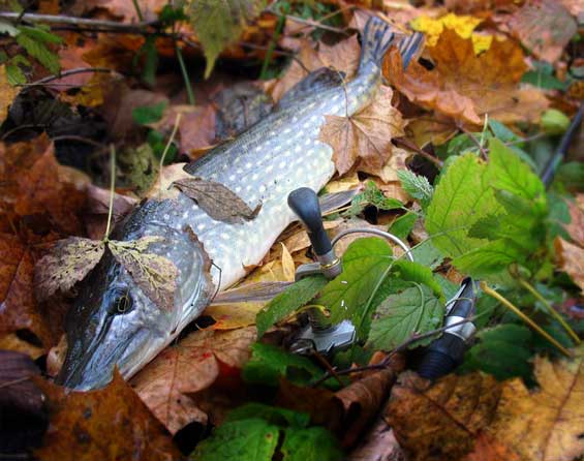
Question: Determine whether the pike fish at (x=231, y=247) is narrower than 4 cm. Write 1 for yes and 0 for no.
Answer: 0

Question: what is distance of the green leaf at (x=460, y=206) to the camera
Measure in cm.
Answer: 46.9 cm

